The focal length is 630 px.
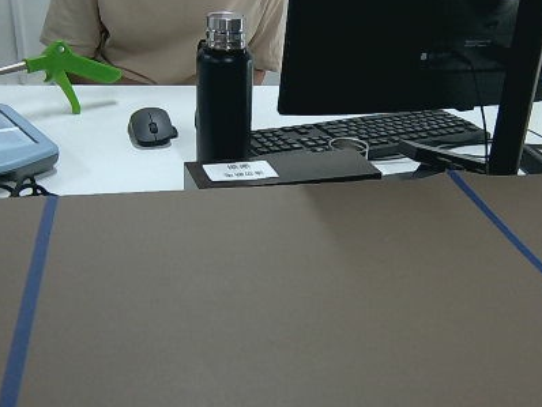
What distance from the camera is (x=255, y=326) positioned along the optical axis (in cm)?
43.1

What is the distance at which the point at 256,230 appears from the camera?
0.550 meters

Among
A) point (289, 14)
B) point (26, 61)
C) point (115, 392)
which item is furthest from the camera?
point (26, 61)

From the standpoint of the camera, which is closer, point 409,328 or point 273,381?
point 273,381

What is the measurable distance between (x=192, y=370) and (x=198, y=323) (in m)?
0.047

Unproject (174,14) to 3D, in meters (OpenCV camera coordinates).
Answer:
(-0.186, -0.368, 1.238)

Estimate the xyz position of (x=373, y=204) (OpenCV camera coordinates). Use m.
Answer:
(0.100, 0.001, 0.607)

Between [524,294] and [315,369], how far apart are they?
193 millimetres

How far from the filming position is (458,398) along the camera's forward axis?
376 millimetres

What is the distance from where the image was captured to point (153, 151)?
94.9 cm

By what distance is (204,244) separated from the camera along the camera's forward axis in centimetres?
52.7

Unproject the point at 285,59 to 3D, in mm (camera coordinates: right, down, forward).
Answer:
(16, -158, 686)

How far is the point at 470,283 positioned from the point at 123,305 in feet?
0.865

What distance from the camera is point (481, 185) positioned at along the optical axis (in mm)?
659

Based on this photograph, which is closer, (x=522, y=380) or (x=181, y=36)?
(x=522, y=380)

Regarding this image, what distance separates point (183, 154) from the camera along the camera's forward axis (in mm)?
945

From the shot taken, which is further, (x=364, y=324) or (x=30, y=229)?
(x=30, y=229)

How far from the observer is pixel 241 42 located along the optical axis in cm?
76.2

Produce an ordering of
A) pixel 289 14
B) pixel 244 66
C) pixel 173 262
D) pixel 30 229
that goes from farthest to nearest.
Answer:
1. pixel 244 66
2. pixel 289 14
3. pixel 30 229
4. pixel 173 262

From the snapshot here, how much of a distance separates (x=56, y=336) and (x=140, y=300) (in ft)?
0.203

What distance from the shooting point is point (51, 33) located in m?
1.272

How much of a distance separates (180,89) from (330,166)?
562mm

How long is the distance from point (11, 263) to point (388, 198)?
342 millimetres
